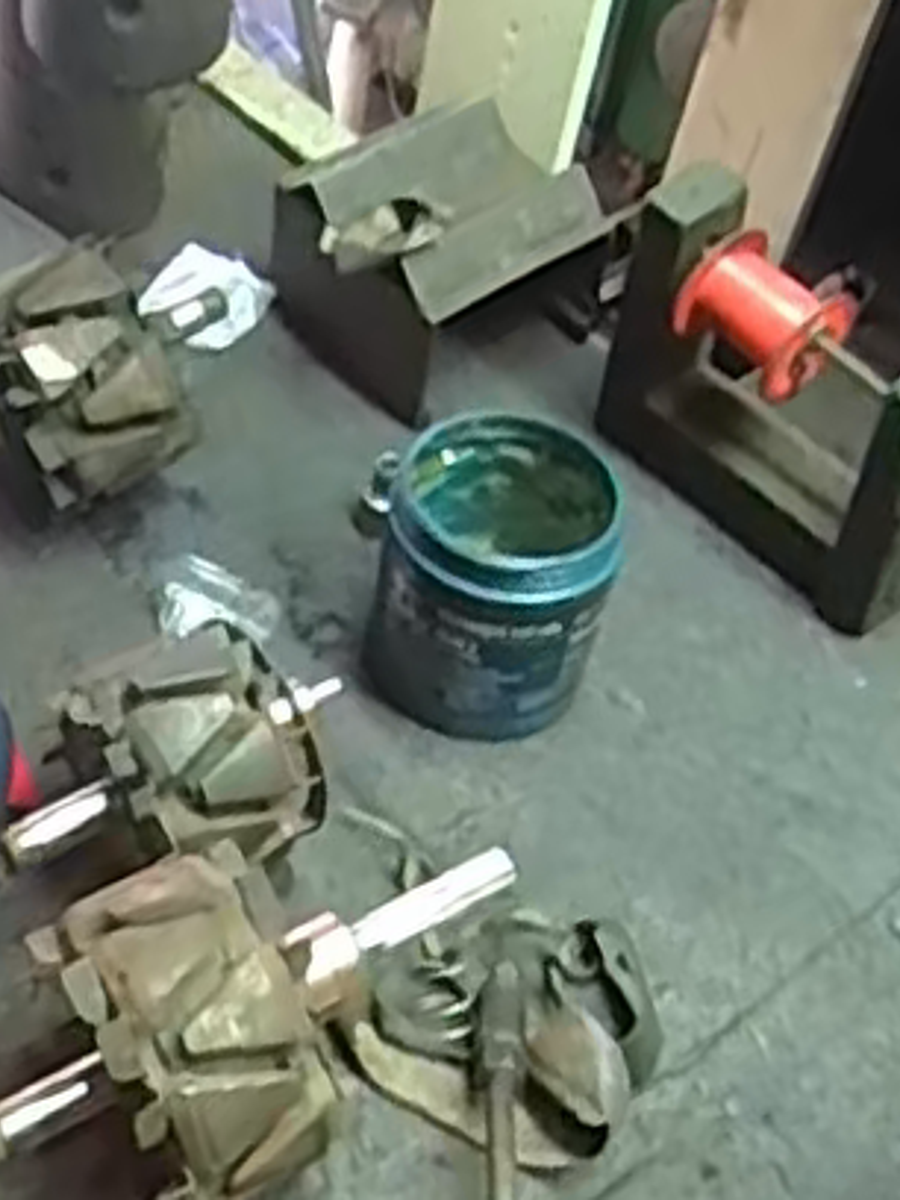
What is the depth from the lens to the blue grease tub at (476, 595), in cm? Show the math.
Opposite edges: (491, 410), (491, 741)
Physical span across the view ≈ 13.3 cm
Span in the image = 741 − 410 = 331 px
Focal length ≈ 1640 px
Depth = focal length × physical span ÷ span in the image = 1640 × 13.3 ÷ 331 = 65.9 cm
